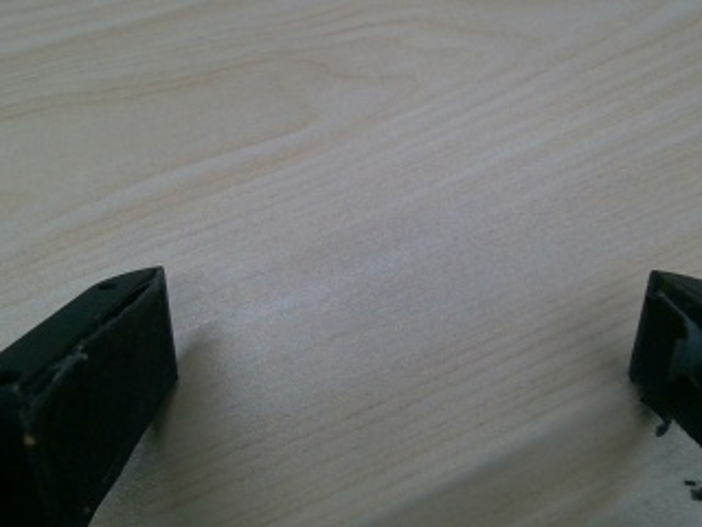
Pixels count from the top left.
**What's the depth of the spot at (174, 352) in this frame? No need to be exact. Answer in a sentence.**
Seen from the camera, the spot at (174, 352) lies at a depth of 0.10 m.

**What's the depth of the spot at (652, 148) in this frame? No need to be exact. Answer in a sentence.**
Seen from the camera, the spot at (652, 148) lies at a depth of 0.12 m.

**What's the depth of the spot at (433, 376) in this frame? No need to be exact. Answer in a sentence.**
Seen from the camera, the spot at (433, 376) lies at a depth of 0.10 m.

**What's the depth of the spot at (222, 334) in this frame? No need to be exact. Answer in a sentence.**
Seen from the camera, the spot at (222, 334) lies at a depth of 0.10 m.

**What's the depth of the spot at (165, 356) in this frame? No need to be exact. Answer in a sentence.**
Seen from the camera, the spot at (165, 356) lies at a depth of 0.08 m.

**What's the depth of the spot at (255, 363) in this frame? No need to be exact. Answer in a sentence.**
Seen from the camera, the spot at (255, 363) lies at a depth of 0.10 m.

